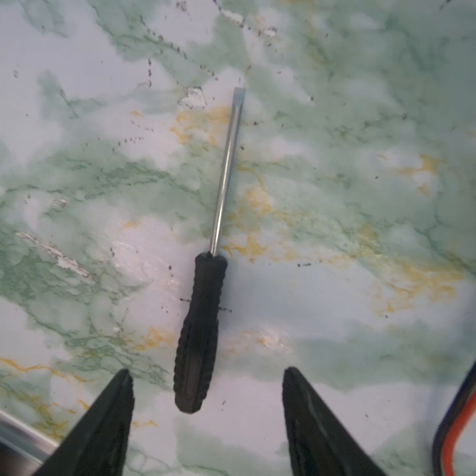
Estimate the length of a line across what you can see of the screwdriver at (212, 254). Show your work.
Real size ≈ 14.8 cm
Opposite edges: (186, 412), (240, 88)
Size in the image = √((240 − 186)² + (412 − 88)²) = 328 px
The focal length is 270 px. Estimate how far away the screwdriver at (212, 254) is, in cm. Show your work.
Depth = focal length × real size / size in the image = 270 × 14.8 / 328 = 12.2 cm
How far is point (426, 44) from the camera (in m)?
0.111
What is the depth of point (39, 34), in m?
0.130
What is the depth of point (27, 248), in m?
0.147
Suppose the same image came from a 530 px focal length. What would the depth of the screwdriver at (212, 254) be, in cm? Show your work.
Depth = focal length × real size / size in the image = 530 × 14.8 / 328 = 23.9 cm
